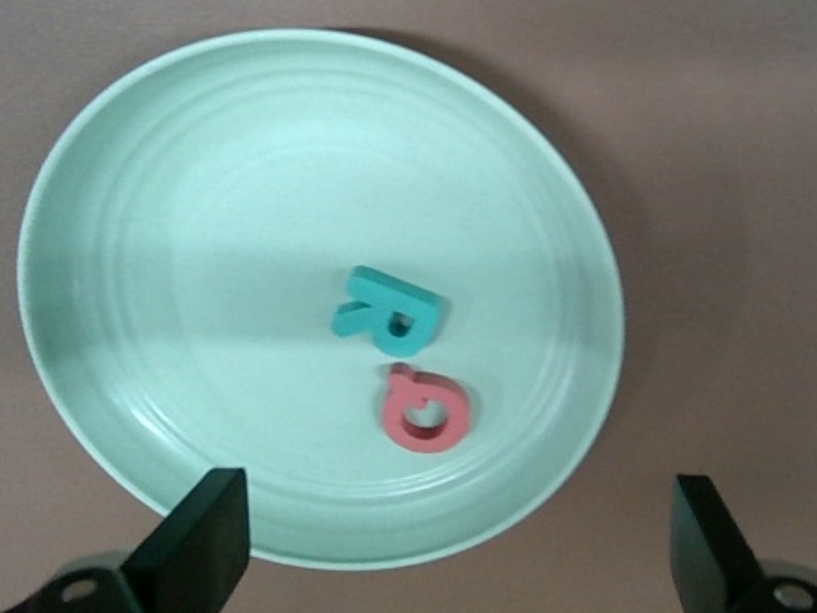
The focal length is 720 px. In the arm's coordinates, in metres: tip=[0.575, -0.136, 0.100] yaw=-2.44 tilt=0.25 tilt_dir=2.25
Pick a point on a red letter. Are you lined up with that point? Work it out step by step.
Red letter: pixel (424, 409)
Where the gripper would land: (479, 318)
Gap right in the image ~ -0.022 m
Gap up in the image ~ -0.038 m
Image right, in the arm's axes = (cos(yaw), sin(yaw)) = (cos(-2.44), sin(-2.44)) = (-0.764, -0.645)
Image up, in the arm's axes = (-sin(yaw), cos(yaw)) = (0.645, -0.764)
Move = gap right * image right + gap up * image up = -0.022 * (-0.764, -0.645) + (-0.038) * (0.645, -0.764) = (-0.008, 0.043) m
Target = tip + move = (0.575, -0.136) + (-0.008, 0.043) = (0.567, -0.093) m
Distance to move = sqrt((-0.008)**2 + 0.043**2) = 0.044 m
Lined up (within 0.02 m)? 0.044 >= 0.02, so no
